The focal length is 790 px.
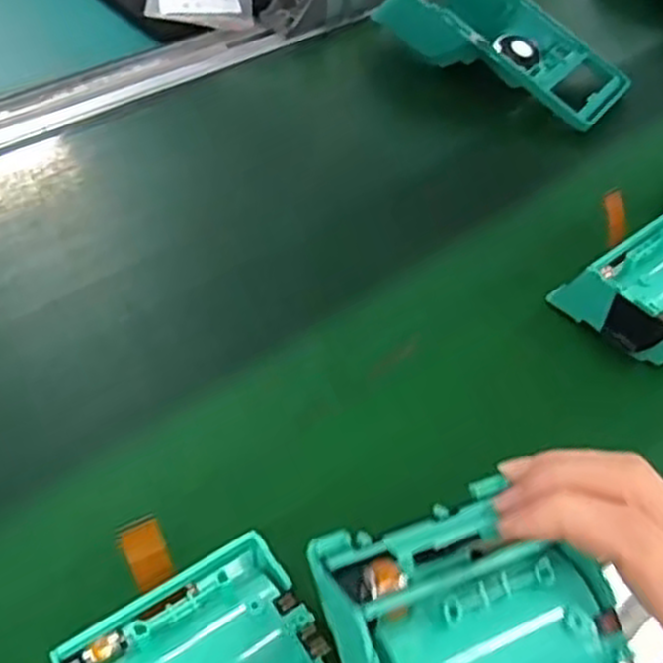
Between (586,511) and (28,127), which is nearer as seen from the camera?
(586,511)

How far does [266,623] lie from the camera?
268mm

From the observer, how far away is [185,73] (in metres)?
0.560

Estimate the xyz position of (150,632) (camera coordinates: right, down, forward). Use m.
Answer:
(-0.058, 0.097, 0.268)

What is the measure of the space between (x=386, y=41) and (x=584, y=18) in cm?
20.8

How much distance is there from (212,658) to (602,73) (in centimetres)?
48.0

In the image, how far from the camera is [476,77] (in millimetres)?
581

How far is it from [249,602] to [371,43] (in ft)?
1.583

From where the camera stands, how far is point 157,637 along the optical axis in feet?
0.879

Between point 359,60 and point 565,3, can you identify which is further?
point 565,3

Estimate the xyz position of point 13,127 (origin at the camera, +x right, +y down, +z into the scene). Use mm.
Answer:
(-206, -133, 512)

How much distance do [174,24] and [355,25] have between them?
0.146 meters

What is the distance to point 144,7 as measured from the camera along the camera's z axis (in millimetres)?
593

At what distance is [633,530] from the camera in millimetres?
215

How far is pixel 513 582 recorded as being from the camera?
0.735 feet

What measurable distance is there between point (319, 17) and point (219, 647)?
1.600 feet

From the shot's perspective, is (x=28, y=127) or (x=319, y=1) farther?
(x=319, y=1)

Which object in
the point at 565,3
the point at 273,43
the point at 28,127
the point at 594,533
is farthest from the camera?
the point at 565,3

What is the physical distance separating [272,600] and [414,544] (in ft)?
0.196

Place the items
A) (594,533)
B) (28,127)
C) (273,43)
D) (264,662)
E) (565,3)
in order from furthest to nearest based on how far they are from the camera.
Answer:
(565,3), (273,43), (28,127), (264,662), (594,533)

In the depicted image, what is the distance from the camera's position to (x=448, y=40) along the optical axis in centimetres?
55.4

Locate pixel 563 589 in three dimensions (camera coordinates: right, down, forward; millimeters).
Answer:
(66, 72, 225)

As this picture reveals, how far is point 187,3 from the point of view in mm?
591
